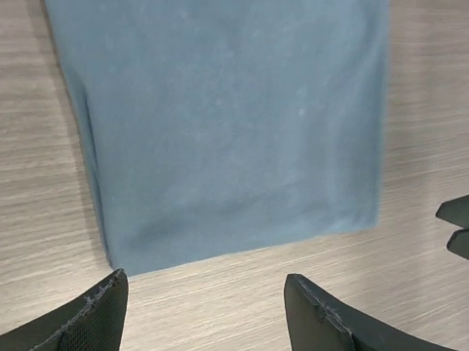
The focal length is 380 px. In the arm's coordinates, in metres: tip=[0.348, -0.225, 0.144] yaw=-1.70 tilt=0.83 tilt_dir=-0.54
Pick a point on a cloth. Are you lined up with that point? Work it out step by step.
Cloth: pixel (230, 111)
Going straight down, the gripper lands at: (135, 236)
Offset right in the picture ≈ 0.072 m
Offset up in the picture ≈ 0.089 m
Picture right, in the arm's axes = (cos(yaw), sin(yaw)) = (cos(-1.70), sin(-1.70)) = (-0.129, -0.992)
Picture up, in the arm's axes = (-sin(yaw), cos(yaw)) = (0.992, -0.129)
Move = offset right · picture right + offset up · picture up = 0.072 · (-0.129, -0.992) + 0.089 · (0.992, -0.129) = (0.079, -0.083) m
Target = tip + move = (0.348, -0.225) + (0.079, -0.083) = (0.427, -0.308) m
Length of the move = √(0.079² + (-0.083)²) = 0.115 m
Lined up (within 0.02 m)? 0.115 ≥ 0.02, so no
